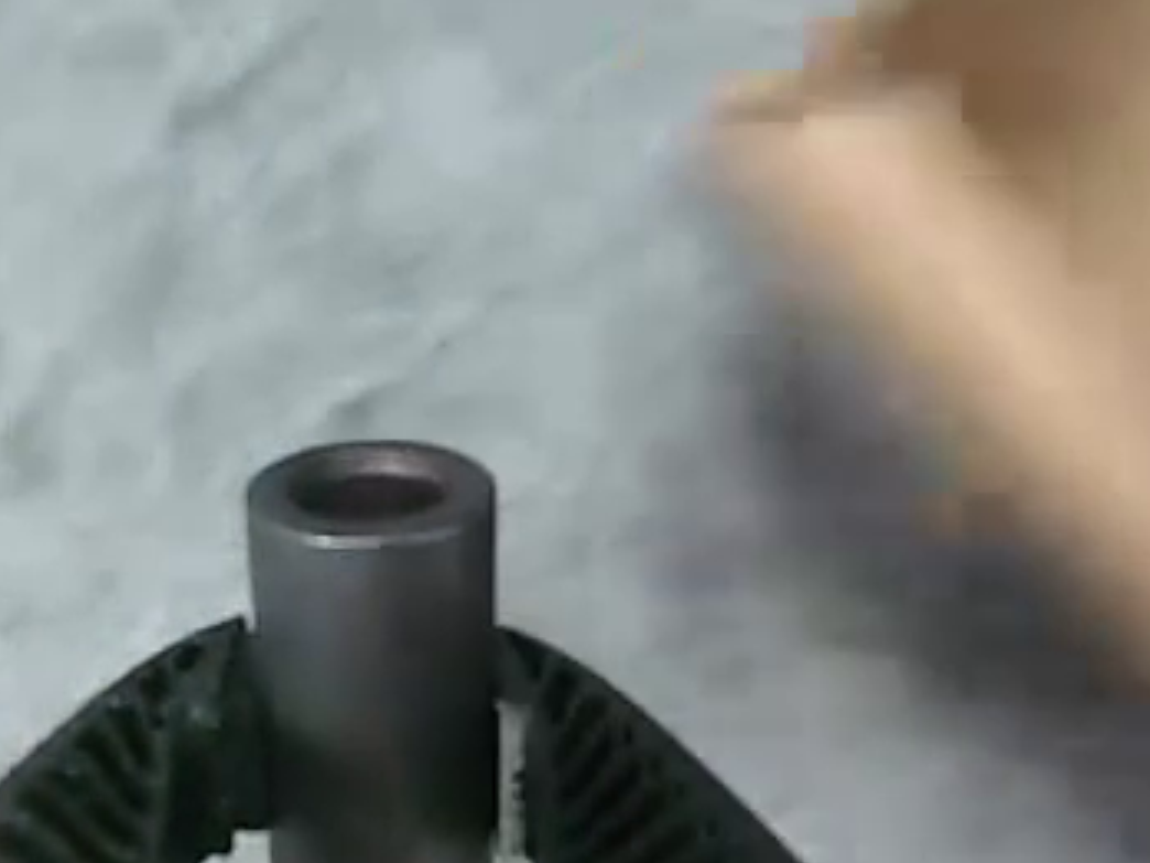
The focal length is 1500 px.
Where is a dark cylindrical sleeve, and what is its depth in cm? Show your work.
Pixel: (378, 596)
Endpoints: (262, 691), (497, 691)
Size in pixels = 497 - 262 = 235 px
Real size ≈ 2.0 cm
Distance = focal length × real size / size in pixels = 1500 × 2.0 / 235 = 12.8 cm
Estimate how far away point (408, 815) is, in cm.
12.3
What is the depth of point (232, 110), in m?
0.154
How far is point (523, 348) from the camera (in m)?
0.160
